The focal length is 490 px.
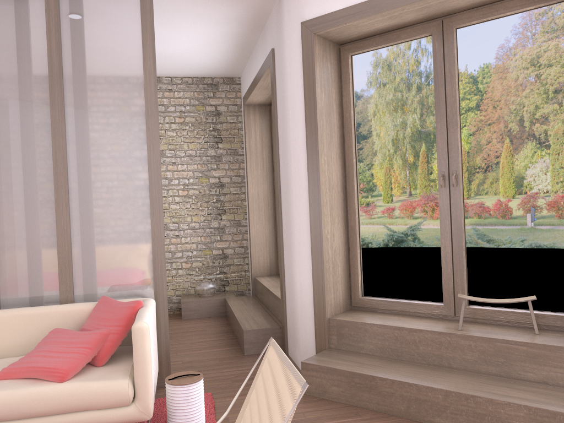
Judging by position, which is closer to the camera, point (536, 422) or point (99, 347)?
point (536, 422)

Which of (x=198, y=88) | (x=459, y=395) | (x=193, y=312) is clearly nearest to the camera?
(x=459, y=395)

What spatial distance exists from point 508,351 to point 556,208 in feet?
3.27

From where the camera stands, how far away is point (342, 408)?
332cm

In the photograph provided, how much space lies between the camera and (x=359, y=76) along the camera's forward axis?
161 inches

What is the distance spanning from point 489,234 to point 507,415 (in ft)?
4.14

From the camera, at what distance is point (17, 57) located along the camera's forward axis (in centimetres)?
373

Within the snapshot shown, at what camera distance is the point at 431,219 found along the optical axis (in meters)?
3.76

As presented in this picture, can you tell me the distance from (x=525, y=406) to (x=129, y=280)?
2844 mm

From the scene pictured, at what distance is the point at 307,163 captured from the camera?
401cm

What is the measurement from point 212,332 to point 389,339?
8.29ft

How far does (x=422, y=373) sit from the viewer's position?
3259mm

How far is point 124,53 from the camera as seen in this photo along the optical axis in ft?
12.6

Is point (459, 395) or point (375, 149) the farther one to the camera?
point (375, 149)

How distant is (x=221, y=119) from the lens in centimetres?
682

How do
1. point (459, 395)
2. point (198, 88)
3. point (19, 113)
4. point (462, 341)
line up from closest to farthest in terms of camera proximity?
point (459, 395) → point (462, 341) → point (19, 113) → point (198, 88)

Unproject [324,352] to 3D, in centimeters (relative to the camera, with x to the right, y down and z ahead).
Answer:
(33, 110, 382)

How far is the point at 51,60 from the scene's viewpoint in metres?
3.72

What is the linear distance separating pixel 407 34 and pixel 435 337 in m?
2.30

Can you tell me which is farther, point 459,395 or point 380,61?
point 380,61

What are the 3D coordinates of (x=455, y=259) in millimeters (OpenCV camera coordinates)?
(1292, 360, 3644)

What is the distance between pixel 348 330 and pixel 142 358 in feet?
5.42

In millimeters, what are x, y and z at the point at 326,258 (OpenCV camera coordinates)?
(362, 376, 3943)
